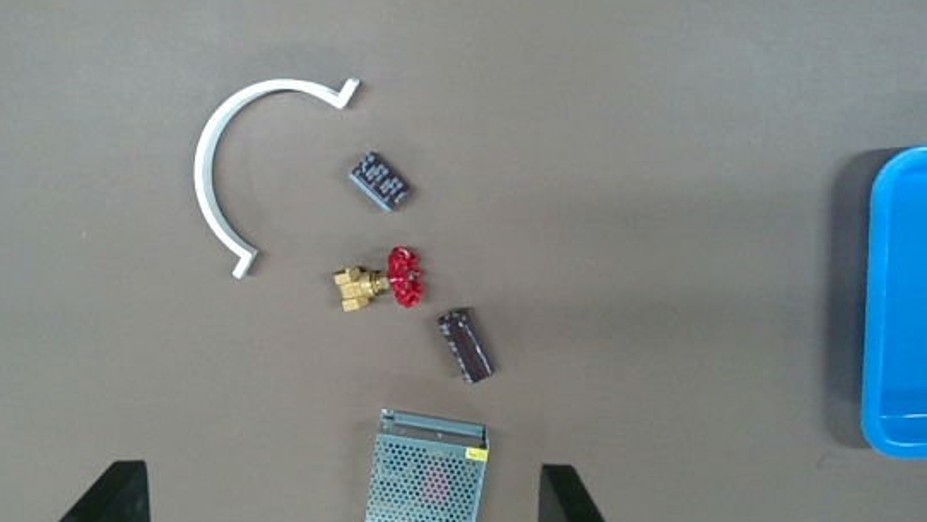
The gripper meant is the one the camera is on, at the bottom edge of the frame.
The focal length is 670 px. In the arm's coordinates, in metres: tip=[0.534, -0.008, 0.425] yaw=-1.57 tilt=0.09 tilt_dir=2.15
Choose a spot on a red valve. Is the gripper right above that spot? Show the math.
Red valve: pixel (404, 276)
Spot straight below the gripper: (408, 258)
Error right in the picture ≈ -0.003 m
Error up in the picture ≈ -0.013 m
Picture right, in the arm's axes = (cos(yaw), sin(yaw)) = (cos(-1.57), sin(-1.57)) = (0.001, -1.000)
Picture up, in the arm's axes = (-sin(yaw), cos(yaw)) = (1.000, 0.001)
Move = error right * picture right + error up * picture up = -0.003 * (0.001, -1.000) + (-0.013) * (1.000, 0.001) = (-0.013, 0.003) m
New position = tip + move = (0.534, -0.008) + (-0.013, 0.003) = (0.521, -0.005) m
Length of the move = sqrt((-0.013)^2 + 0.003^2) = 0.013 m
Lined up (within 0.02 m)? 0.013 < 0.02, so yes
